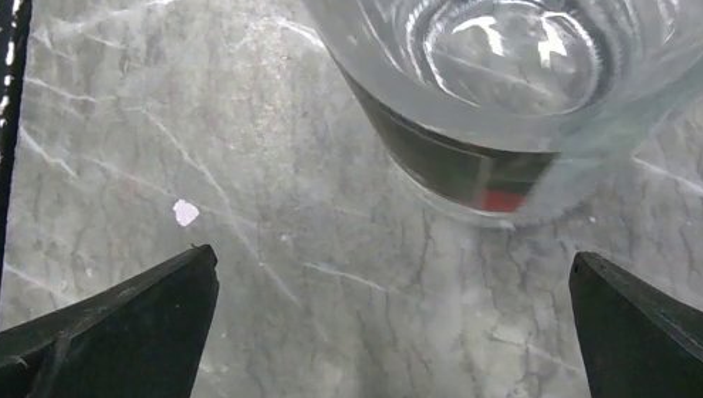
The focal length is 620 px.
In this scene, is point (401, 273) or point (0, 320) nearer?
point (401, 273)

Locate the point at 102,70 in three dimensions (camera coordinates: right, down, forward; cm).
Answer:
(-9.7, -5.1, 25.2)

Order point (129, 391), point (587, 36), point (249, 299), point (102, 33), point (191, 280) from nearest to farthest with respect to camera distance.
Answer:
point (129, 391), point (191, 280), point (587, 36), point (249, 299), point (102, 33)

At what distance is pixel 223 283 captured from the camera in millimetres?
232

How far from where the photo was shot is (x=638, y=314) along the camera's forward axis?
0.098 metres

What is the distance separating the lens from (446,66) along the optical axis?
0.216 metres

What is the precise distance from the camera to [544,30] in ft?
0.684

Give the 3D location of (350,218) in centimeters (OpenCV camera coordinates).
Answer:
(0.0, 0.7, 22.5)

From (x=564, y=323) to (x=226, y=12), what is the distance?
0.172m

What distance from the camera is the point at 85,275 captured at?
243 millimetres

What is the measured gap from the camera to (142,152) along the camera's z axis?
0.244 metres

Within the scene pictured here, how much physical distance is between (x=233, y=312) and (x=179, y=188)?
51mm

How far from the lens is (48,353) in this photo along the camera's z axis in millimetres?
90

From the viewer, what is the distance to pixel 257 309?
0.748 feet

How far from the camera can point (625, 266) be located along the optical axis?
0.204 metres

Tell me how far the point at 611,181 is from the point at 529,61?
5.1 centimetres

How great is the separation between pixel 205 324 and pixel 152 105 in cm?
12.5

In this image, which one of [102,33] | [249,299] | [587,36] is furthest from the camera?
[102,33]

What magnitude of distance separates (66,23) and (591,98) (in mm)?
207

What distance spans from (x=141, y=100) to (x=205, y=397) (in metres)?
0.115

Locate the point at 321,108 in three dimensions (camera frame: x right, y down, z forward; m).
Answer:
(-0.011, -0.034, 0.232)

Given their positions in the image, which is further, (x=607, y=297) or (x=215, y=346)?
(x=215, y=346)

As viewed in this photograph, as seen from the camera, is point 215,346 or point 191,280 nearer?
point 191,280
